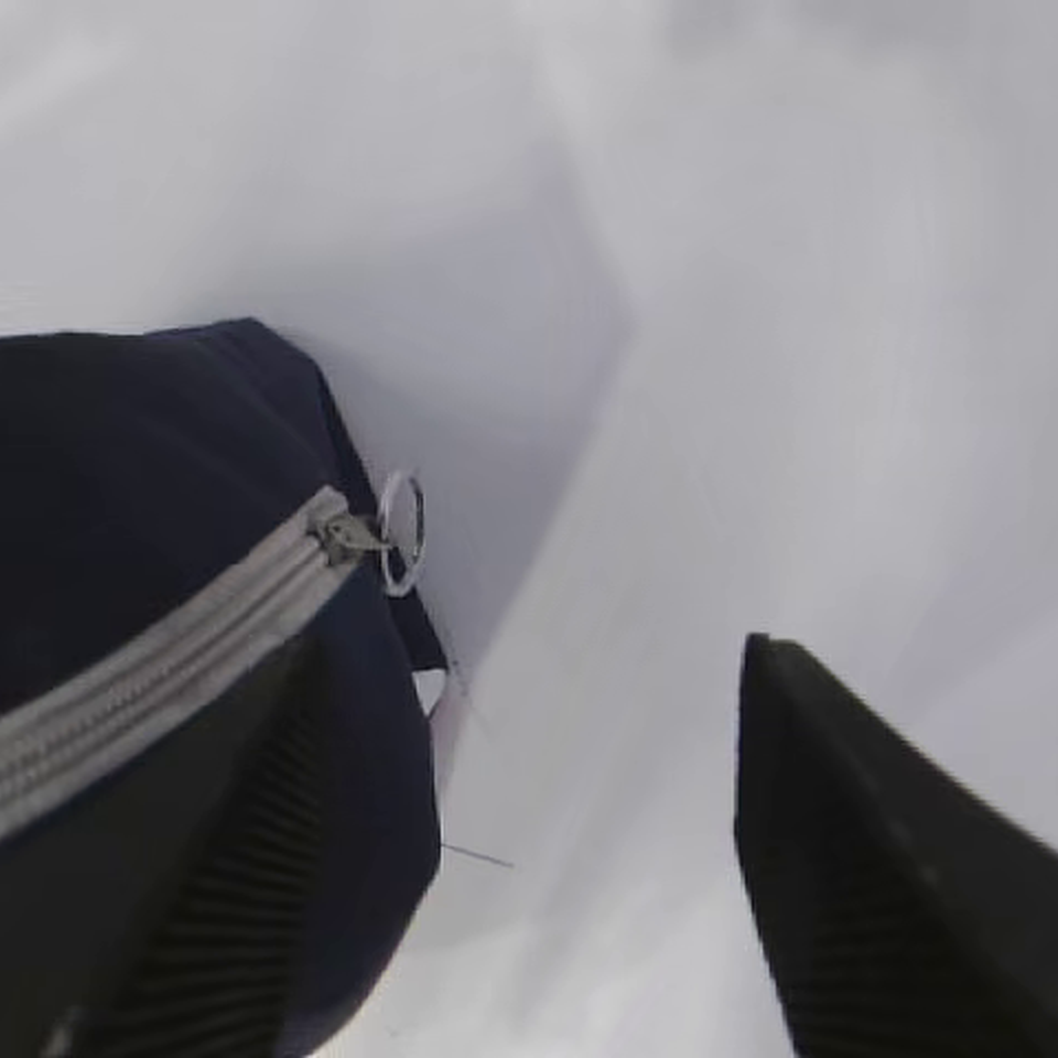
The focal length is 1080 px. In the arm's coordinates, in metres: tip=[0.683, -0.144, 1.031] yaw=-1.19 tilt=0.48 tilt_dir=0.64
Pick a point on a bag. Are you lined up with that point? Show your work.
Bag: pixel (131, 816)
Where the gripper would land: (605, 595)
Gap right in the image ≈ -0.026 m
Gap up in the image ≈ 0.000 m
Image right, in the arm's axes = (cos(yaw), sin(yaw)) = (cos(-1.19), sin(-1.19)) = (0.372, -0.928)
Image up, in the arm's axes = (-sin(yaw), cos(yaw)) = (0.928, 0.372)
Move = gap right * image right + gap up * image up = -0.026 * (0.372, -0.928) + 0.000 * (0.928, 0.372) = (-0.010, 0.024) m
New position = tip + move = (0.683, -0.144) + (-0.010, 0.024) = (0.673, -0.120) m
Distance to move = sqrt((-0.010)^2 + 0.024^2) = 0.026 m
Lined up (within 0.02 m)? 0.026 >= 0.02, so no
